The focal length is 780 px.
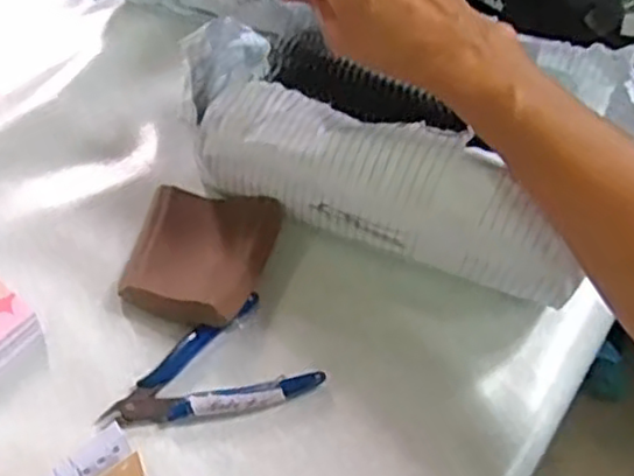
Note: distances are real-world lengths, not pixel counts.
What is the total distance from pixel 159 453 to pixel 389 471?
128mm

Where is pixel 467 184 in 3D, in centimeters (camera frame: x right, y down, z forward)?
(8.1, -2.9, 44.6)

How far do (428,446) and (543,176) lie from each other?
16.1cm

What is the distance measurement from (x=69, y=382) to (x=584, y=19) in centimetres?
45.0

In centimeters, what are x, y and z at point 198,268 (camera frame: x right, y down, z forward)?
(-7.5, 1.9, 48.1)

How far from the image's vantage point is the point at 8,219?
1.625 ft

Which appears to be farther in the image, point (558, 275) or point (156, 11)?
point (156, 11)

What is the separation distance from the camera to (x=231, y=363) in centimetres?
46.0

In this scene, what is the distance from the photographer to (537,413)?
0.479 m

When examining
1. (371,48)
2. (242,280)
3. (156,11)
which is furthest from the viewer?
(156,11)

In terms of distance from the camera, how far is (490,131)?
40.8 cm

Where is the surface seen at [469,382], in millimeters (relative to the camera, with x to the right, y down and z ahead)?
(87, 85, 476)

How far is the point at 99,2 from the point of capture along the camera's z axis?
0.630m

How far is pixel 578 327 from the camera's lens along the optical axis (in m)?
0.512

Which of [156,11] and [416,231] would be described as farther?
[156,11]

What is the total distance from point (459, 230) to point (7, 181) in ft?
0.977

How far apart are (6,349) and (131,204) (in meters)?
0.137

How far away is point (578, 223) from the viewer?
1.319ft

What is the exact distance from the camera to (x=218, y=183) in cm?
51.7

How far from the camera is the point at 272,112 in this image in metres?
0.483

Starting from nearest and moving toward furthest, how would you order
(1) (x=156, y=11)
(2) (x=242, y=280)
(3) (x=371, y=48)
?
(3) (x=371, y=48), (2) (x=242, y=280), (1) (x=156, y=11)
